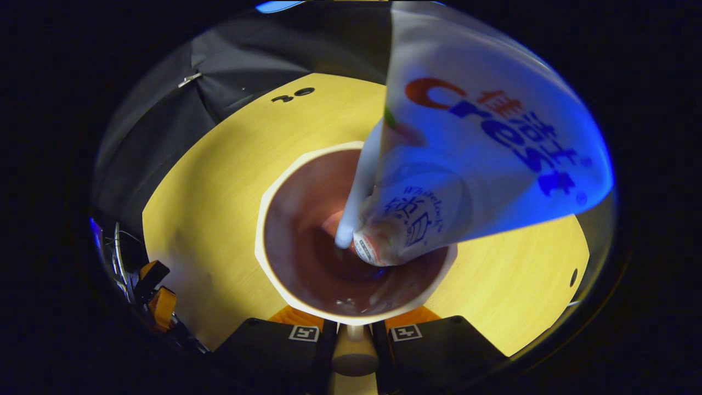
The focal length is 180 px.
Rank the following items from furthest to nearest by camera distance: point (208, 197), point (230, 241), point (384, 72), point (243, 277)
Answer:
point (384, 72), point (208, 197), point (230, 241), point (243, 277)

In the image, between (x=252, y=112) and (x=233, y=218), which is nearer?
(x=233, y=218)

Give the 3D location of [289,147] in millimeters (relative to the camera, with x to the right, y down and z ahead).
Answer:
(-105, -106, 273)

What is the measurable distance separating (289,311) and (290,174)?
85mm

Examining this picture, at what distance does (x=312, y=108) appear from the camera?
1.072 ft

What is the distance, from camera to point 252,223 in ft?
0.71

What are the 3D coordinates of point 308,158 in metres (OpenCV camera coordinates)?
(-0.020, -0.023, 0.078)

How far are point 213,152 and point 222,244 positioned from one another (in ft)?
0.89

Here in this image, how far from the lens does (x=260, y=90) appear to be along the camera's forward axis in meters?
0.51

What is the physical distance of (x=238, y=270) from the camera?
18.4 cm

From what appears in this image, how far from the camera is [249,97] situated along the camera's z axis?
532 mm

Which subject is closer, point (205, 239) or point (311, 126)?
point (205, 239)

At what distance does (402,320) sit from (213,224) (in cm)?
29.6

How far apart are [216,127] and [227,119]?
0.137 ft

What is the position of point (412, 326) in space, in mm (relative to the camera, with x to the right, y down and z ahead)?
(29, 67, 61)

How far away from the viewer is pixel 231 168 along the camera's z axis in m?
0.27

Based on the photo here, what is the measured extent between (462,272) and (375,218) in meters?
0.17

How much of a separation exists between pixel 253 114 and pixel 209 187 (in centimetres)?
25.3

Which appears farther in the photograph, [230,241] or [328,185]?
[230,241]

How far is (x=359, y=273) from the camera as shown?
0.432 ft

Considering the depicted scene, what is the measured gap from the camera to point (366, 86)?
0.36 metres

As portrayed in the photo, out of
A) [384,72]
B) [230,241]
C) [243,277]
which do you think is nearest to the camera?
[243,277]

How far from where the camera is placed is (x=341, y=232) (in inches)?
4.38
